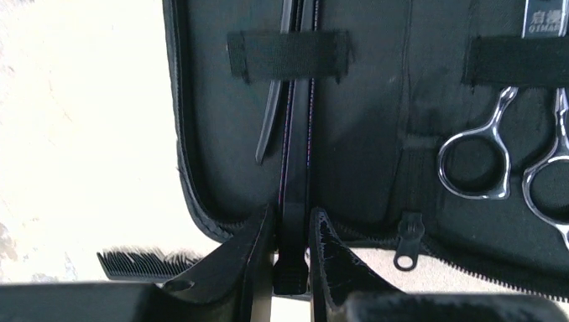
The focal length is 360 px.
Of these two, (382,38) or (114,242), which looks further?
(114,242)

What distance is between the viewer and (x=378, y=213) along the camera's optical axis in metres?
0.16

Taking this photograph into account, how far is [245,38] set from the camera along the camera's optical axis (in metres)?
0.14

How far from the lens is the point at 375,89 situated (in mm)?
139

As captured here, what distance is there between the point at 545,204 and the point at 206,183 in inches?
5.73

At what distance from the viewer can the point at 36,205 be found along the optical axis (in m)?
0.27

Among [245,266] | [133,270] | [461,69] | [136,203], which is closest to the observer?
[245,266]

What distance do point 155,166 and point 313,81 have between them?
0.372 ft

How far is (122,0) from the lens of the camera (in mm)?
175

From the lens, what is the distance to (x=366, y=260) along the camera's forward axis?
0.579ft

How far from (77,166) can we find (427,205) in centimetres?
20.8

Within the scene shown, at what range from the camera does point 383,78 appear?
137 mm

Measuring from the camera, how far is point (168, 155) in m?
0.20

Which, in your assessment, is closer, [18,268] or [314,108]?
[314,108]

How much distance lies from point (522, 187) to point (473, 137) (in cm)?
2.7

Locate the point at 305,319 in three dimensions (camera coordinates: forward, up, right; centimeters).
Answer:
(20.7, -9.1, 1.3)

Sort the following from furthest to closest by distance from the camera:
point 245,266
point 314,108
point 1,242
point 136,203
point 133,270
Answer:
point 1,242 > point 133,270 > point 136,203 > point 314,108 > point 245,266

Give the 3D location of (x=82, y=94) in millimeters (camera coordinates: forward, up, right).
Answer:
(209, 37, -112)

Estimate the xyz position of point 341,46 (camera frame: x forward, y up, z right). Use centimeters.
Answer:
(13.6, 4.4, 2.2)

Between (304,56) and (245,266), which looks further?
(304,56)

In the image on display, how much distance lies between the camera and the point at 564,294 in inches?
5.26

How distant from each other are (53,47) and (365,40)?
172 millimetres
